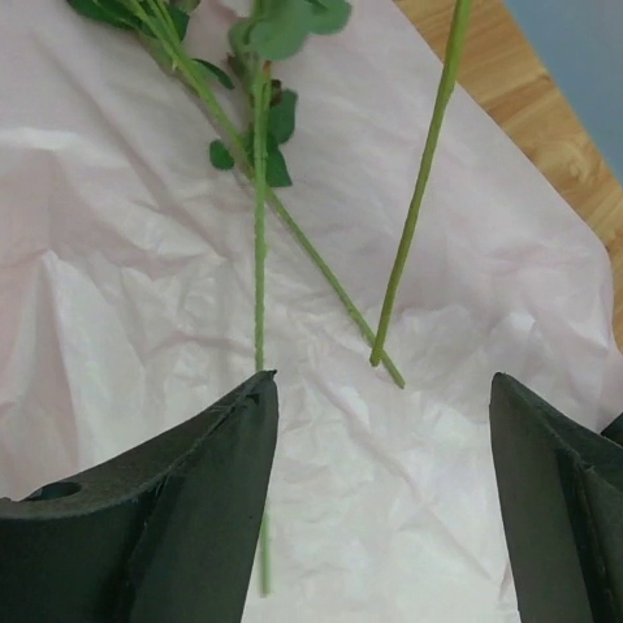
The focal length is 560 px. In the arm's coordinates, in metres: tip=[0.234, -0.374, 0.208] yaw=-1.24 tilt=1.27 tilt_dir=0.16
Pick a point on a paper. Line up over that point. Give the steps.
Paper: pixel (42, 256)
Where the gripper would land: (210, 449)
Offset right in the picture: about -0.097 m
Offset up in the picture: about 0.085 m
Picture right, in the arm's axes = (cos(yaw), sin(yaw)) = (cos(-1.24), sin(-1.24)) = (0.325, -0.946)
Picture up, in the arm's axes = (-sin(yaw), cos(yaw)) = (0.946, 0.325)
Move = offset right * picture right + offset up * picture up = -0.097 * (0.325, -0.946) + 0.085 * (0.946, 0.325) = (0.049, 0.119) m
Goal = tip + move = (0.234, -0.374) + (0.049, 0.119) = (0.283, -0.255) m
Length of the move = sqrt(0.049^2 + 0.119^2) = 0.129 m
Lined up already (within 0.02 m)? 0.129 >= 0.02, so no
